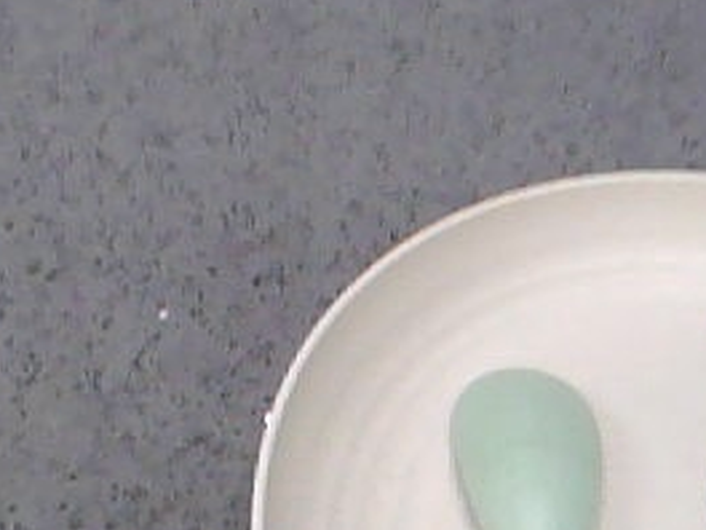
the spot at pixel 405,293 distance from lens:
35 cm.
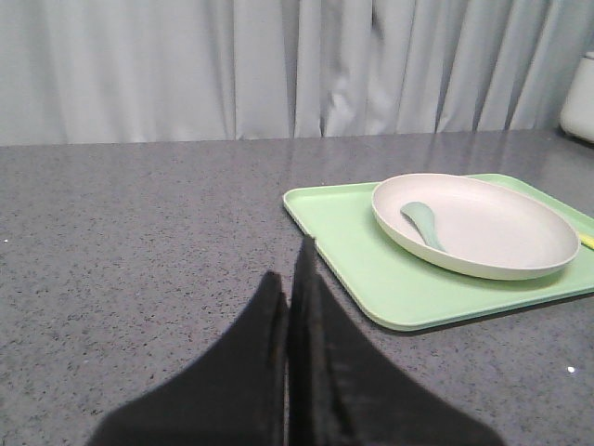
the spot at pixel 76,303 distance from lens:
38 cm.
